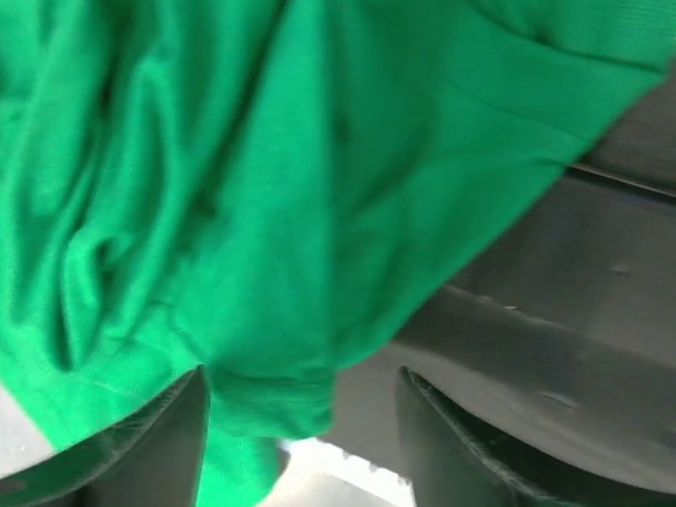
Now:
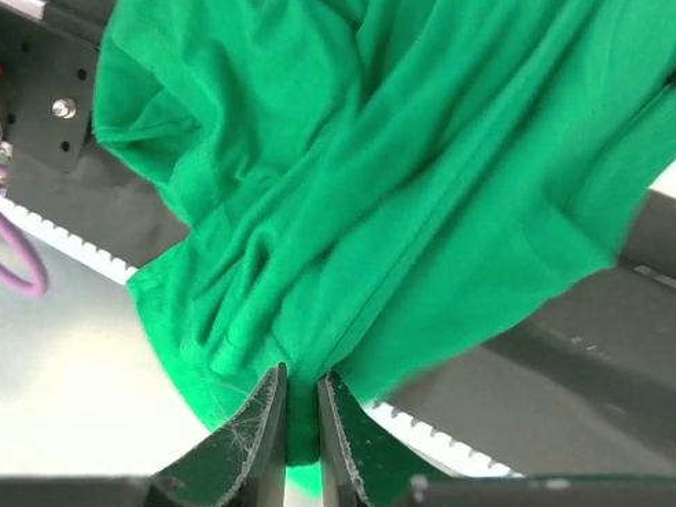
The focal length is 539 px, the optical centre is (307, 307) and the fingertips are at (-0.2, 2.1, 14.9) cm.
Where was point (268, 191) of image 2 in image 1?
[23, 130]
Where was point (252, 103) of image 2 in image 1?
out of view
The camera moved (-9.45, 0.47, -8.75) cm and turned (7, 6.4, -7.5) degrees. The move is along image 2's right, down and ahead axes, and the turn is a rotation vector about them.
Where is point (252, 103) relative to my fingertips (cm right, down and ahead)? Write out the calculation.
In image 1: out of view, so can't triangulate
Depth by eye ≈ 24.5 cm
Right of the camera = (x - centre x) * depth / focal length = (252 - 307) * 24.5 / 539 = -2.5 cm
Down from the camera = (y - centre y) * depth / focal length = (103 - 307) * 24.5 / 539 = -9.3 cm
Offset = (right, down, depth) - fingertips = (-2.5, -9.3, 24.5) - (-0.2, 2.1, 14.9) = (-2.3, -11.4, 9.6) cm
Between the fingers? no
